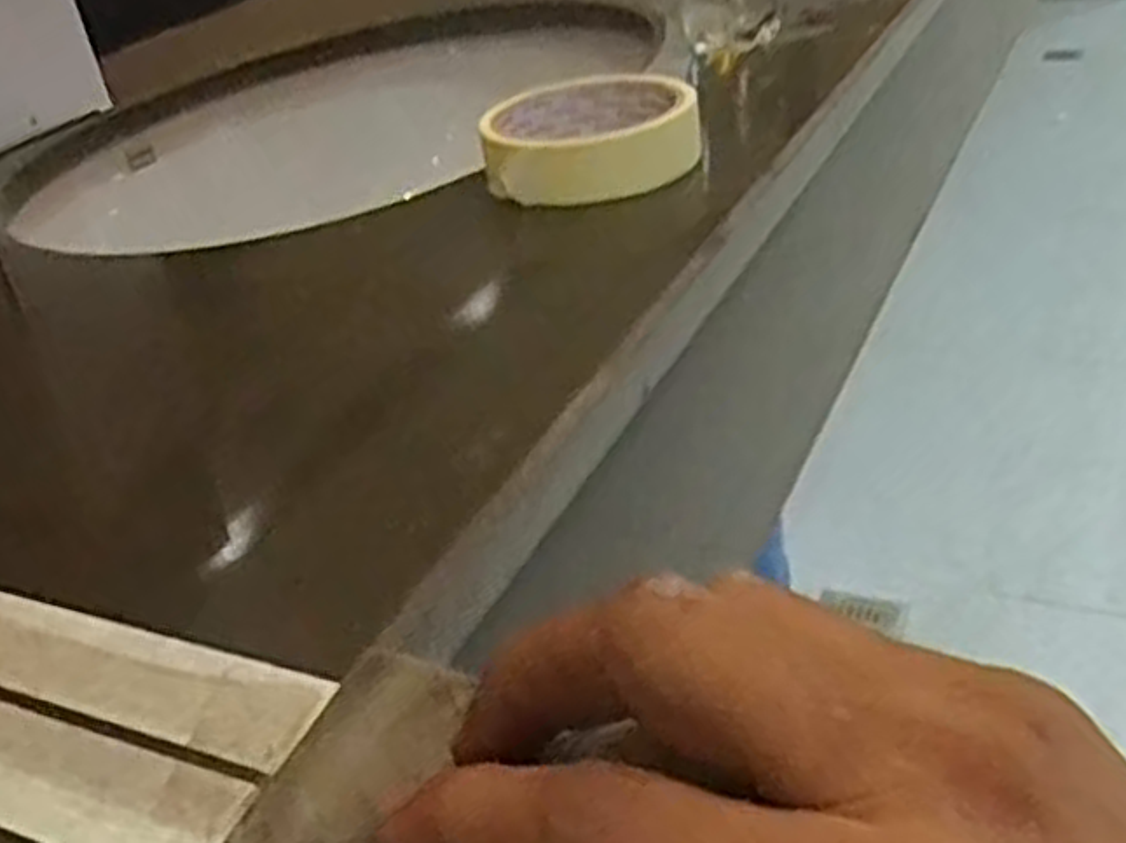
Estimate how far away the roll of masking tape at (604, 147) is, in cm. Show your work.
Edge pixels: (482, 156), (701, 121)
Real size ~ 9.3 cm
Apparent size = sqrt((701 - 482)**2 + (156 - 121)**2) = 222 px
Focal length ~ 1150 px
Depth = focal length * real size / apparent size = 1150 * 9.3 / 222 = 48.2 cm
